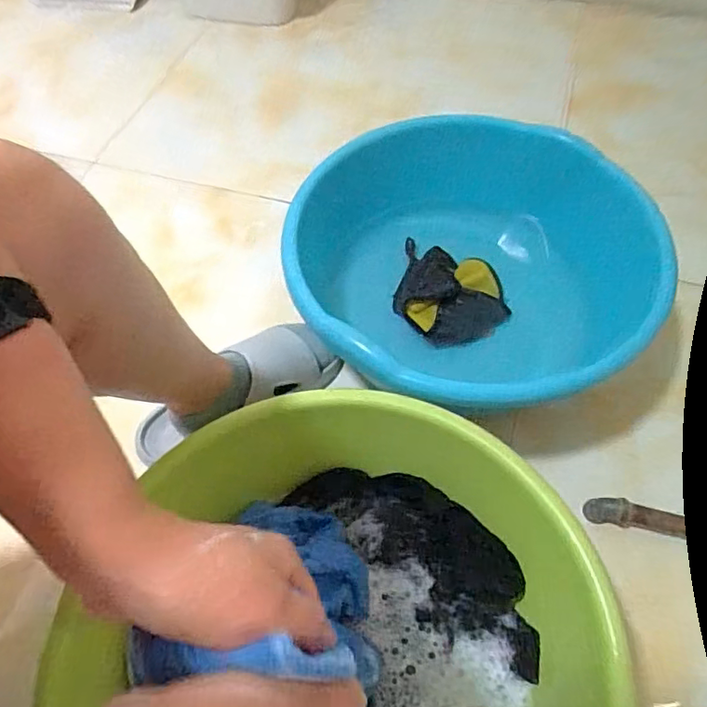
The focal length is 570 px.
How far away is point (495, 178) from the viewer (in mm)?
816

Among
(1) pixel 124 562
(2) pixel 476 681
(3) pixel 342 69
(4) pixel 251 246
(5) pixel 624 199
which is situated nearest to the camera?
(1) pixel 124 562

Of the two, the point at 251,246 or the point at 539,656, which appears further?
the point at 251,246

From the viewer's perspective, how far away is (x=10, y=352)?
9.39 inches

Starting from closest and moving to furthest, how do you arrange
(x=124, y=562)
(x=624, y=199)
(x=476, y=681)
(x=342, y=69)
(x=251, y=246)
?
(x=124, y=562)
(x=476, y=681)
(x=624, y=199)
(x=251, y=246)
(x=342, y=69)

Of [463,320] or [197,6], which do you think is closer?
[463,320]

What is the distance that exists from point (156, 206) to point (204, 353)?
433 millimetres

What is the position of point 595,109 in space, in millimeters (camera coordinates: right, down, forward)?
(463, -467, 1097)

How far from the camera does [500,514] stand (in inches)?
22.42

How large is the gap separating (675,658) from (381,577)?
0.32m

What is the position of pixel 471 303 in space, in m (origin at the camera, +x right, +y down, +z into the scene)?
(0.163, -0.069, 0.794)

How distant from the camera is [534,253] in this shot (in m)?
0.81

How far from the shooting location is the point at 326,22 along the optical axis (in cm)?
129.6

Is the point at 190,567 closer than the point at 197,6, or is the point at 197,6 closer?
the point at 190,567

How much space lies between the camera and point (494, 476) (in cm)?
55.0

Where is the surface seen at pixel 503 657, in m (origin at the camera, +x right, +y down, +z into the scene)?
(0.149, 0.300, 0.568)

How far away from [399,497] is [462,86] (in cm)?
95.3

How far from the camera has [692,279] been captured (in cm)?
86.1

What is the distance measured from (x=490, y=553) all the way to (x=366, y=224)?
18.95 inches

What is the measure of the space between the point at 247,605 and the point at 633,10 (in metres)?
1.48

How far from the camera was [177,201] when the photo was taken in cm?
96.6

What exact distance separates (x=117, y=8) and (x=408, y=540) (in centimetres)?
140.3

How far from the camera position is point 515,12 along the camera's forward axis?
1.34m
